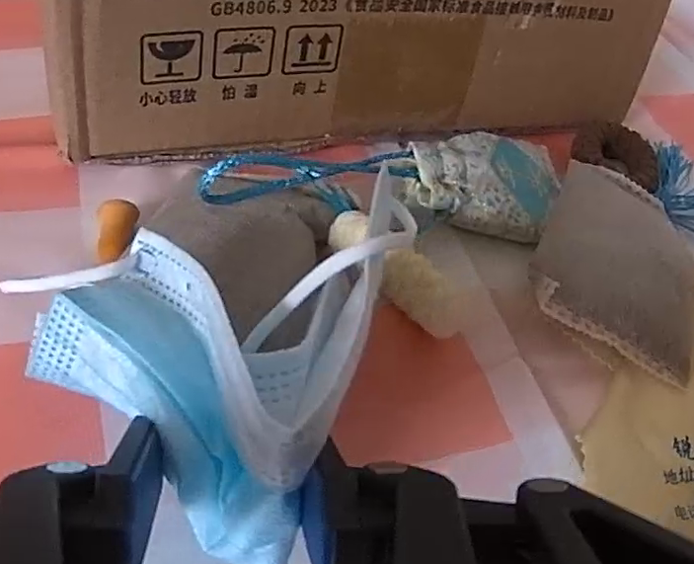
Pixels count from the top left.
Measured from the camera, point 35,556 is 0.071 m away.
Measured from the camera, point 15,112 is 0.260 m away.
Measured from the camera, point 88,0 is 0.195 m away.
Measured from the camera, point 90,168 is 0.244 m away.
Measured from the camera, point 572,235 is 0.236 m away.
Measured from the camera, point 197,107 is 0.238 m away.
